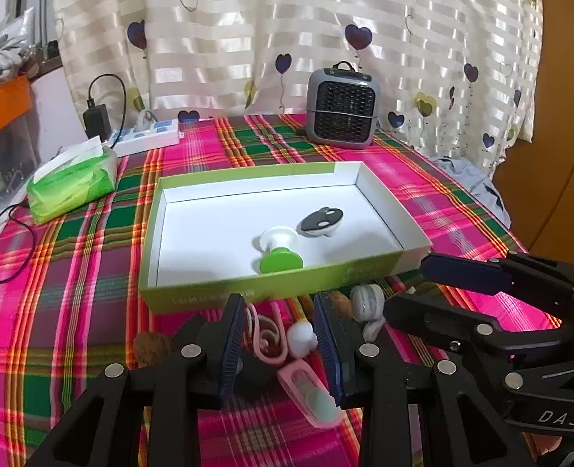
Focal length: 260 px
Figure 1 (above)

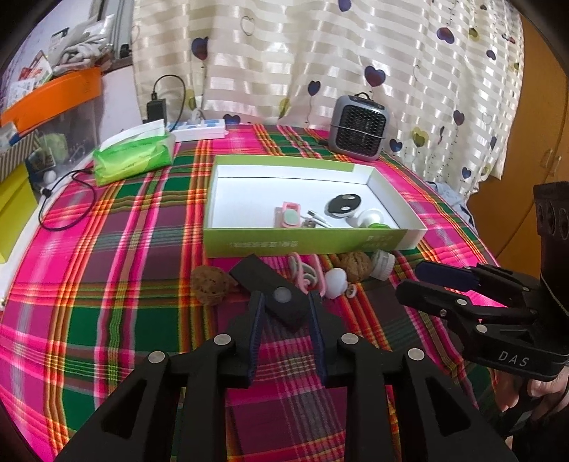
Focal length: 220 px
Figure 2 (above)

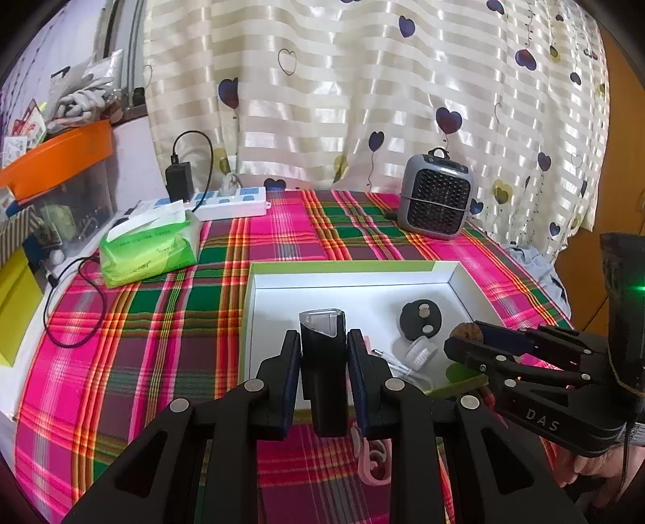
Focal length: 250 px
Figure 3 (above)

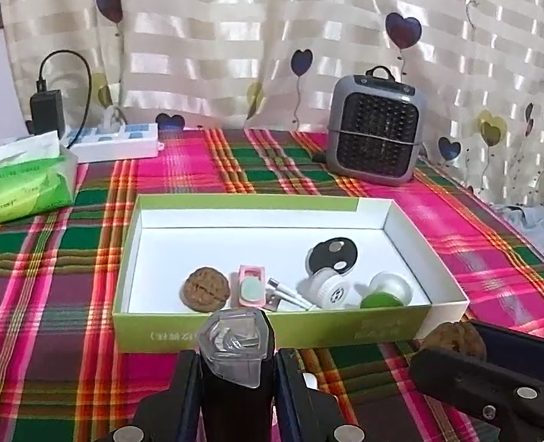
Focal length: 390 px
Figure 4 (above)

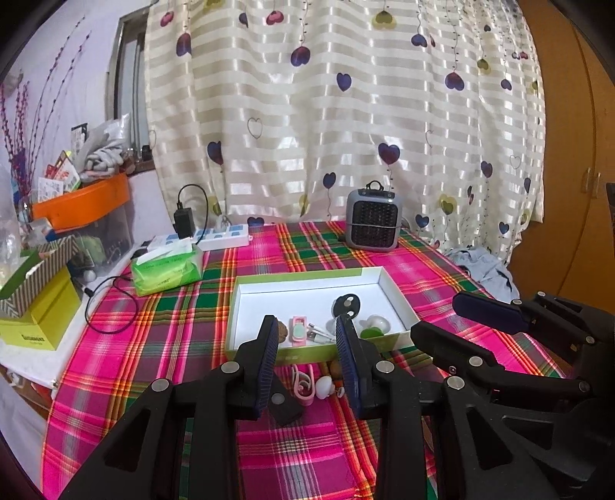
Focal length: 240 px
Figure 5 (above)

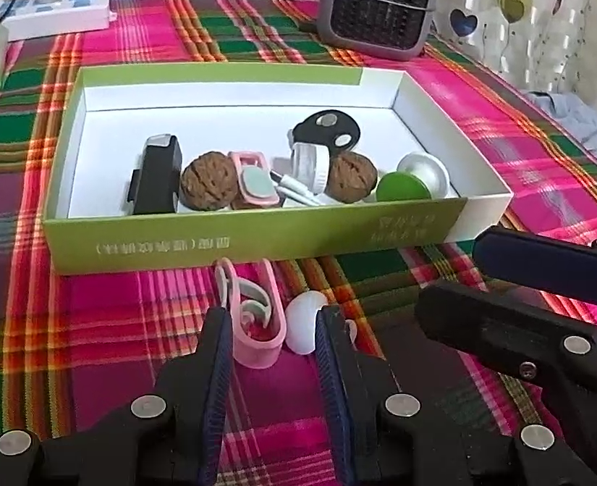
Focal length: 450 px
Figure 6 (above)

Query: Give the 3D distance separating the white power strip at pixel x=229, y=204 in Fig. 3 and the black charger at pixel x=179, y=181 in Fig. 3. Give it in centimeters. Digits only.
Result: 10.0
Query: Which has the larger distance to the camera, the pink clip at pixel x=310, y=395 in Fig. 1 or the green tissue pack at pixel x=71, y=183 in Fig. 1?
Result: green tissue pack
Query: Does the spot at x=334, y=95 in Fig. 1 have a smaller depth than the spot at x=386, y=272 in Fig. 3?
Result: no
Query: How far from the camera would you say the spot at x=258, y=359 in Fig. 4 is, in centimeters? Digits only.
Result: 10.2
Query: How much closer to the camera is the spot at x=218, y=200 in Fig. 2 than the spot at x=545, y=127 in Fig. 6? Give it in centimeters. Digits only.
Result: 15.2
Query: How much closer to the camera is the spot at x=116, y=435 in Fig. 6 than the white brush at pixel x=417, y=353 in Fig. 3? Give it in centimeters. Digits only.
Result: 11.5
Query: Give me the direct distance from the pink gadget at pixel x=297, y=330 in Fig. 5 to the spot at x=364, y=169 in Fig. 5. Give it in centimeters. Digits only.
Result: 49.8
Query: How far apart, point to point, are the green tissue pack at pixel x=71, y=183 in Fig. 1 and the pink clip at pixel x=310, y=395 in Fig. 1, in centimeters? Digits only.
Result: 35.2
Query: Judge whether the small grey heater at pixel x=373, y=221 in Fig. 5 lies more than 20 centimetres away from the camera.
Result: yes
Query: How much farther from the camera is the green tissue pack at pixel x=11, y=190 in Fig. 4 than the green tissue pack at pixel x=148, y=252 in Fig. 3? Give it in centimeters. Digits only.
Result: 7.8
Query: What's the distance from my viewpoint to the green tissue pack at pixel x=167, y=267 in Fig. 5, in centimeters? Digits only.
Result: 37.5
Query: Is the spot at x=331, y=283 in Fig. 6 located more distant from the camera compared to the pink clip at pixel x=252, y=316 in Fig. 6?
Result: yes
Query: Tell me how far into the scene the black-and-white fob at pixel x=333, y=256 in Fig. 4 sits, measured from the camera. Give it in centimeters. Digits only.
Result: 30.7
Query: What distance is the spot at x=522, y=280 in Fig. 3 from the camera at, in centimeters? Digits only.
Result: 32.2
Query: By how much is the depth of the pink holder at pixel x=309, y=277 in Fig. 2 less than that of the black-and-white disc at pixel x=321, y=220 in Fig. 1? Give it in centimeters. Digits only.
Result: 6.9
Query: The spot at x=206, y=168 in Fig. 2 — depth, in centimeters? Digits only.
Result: 30.6
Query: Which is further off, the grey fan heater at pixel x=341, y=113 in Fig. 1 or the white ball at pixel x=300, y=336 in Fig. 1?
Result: grey fan heater
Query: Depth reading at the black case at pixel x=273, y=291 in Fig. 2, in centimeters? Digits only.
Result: 15.1
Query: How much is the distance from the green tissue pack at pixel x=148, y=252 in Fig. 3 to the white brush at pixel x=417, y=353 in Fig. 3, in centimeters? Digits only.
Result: 30.5
